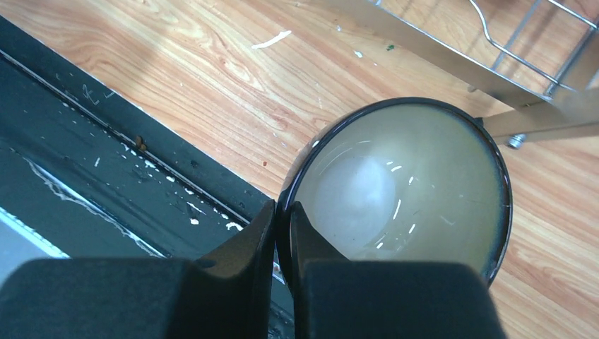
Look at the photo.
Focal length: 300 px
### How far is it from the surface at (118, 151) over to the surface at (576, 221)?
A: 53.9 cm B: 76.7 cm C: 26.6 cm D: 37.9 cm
D

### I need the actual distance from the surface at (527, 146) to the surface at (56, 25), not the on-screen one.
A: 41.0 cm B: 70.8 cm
A

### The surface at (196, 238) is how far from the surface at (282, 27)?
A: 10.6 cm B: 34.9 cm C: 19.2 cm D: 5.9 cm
C

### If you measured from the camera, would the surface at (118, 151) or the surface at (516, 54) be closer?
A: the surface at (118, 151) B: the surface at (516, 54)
B

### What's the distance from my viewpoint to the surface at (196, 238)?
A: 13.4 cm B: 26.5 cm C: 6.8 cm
B

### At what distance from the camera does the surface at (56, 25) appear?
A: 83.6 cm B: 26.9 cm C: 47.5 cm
B

